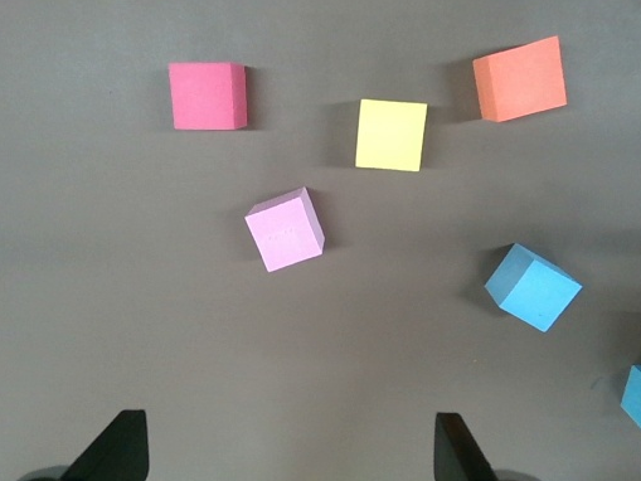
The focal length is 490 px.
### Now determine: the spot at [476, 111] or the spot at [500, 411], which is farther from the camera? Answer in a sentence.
Of the two, the spot at [476, 111] and the spot at [500, 411], the farther is the spot at [500, 411].

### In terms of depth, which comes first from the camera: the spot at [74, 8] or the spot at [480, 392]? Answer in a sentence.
Of the spot at [74, 8] and the spot at [480, 392], the lower depth value goes to the spot at [74, 8].

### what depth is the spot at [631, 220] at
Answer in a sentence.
Seen from the camera, the spot at [631, 220] lies at a depth of 53.0 cm.

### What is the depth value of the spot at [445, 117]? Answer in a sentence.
Relative to the camera, the spot at [445, 117] sits at a depth of 51.0 cm.

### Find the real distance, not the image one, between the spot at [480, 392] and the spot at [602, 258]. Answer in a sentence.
The actual distance between the spot at [480, 392] and the spot at [602, 258] is close to 21.3 cm.

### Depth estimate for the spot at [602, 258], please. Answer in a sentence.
In camera coordinates, the spot at [602, 258] has a depth of 54.4 cm.

